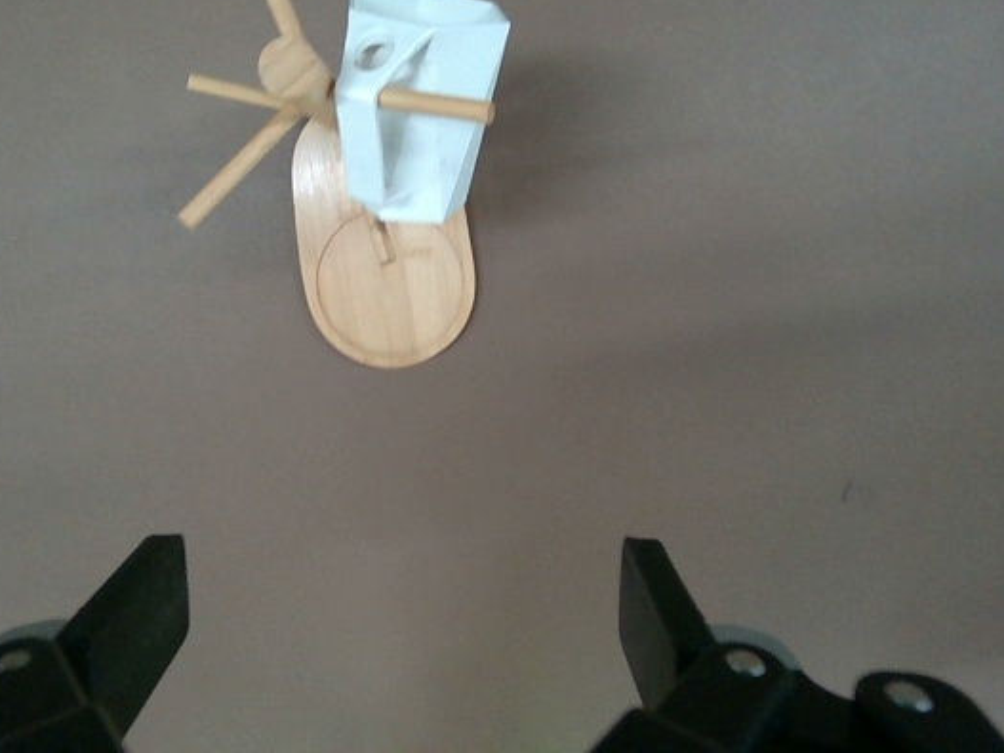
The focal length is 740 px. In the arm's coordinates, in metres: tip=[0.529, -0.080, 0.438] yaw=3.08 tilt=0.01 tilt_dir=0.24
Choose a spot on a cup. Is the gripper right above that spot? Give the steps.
Cup: at (416, 35)
Going straight down, the gripper lands at: (445, 331)
Error right in the image ~ -0.005 m
Error up in the image ~ 0.168 m
Image right, in the arm's axes = (cos(yaw), sin(yaw)) = (cos(3.08), sin(3.08)) = (-0.998, 0.062)
Image up, in the arm's axes = (-sin(yaw), cos(yaw)) = (-0.062, -0.998)
Move = error right * image right + error up * image up = -0.005 * (-0.998, 0.062) + 0.168 * (-0.062, -0.998) = (-0.005, -0.168) m
Target = tip + move = (0.529, -0.080) + (-0.005, -0.168) = (0.524, -0.248) m
Length of the move = sqrt((-0.005)**2 + (-0.168)**2) = 0.168 m
Lined up (within 0.02 m)? 0.168 >= 0.02, so no
